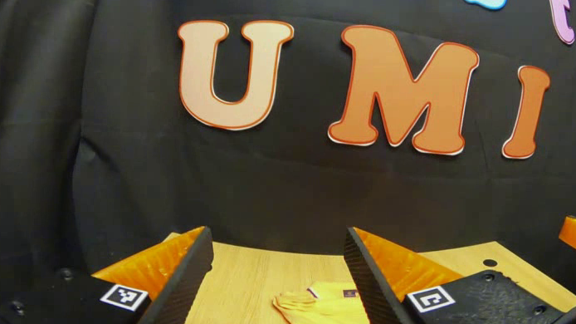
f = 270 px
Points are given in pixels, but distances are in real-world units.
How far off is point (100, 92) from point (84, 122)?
Around 112 millimeters

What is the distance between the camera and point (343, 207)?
Around 696 millimeters

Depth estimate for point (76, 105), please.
Around 553 millimeters

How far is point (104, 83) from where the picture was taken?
Around 570 millimeters

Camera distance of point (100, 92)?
Around 574 millimeters

